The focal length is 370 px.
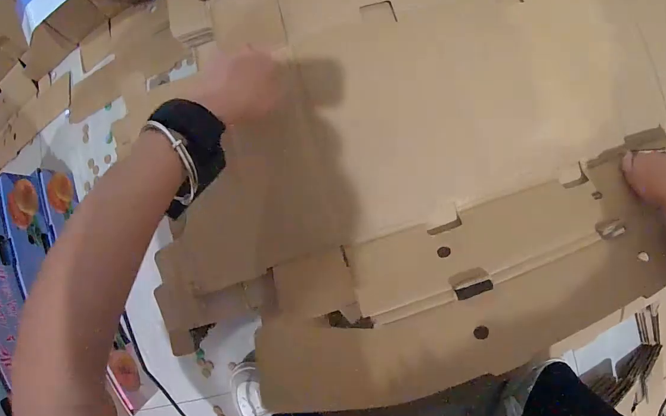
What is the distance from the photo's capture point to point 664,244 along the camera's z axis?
0.872ft

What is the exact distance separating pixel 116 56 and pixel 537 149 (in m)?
0.678

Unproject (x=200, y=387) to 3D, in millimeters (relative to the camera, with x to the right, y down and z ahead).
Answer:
(-227, 281, 510)

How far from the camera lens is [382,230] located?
0.396 m

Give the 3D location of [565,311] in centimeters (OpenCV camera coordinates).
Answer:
(20.5, 9.7, 27.2)

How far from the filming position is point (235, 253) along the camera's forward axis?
0.407 m

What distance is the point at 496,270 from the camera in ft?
1.072

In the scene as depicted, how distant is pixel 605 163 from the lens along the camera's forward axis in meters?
0.363

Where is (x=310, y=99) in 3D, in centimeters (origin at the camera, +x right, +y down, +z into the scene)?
(-2.8, -12.2, 40.3)

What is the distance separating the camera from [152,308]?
1.662 ft

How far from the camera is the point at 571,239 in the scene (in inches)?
12.57

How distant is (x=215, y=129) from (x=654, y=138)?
1.895 ft

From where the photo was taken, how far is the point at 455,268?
0.345 metres

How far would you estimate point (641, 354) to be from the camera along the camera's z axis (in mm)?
444
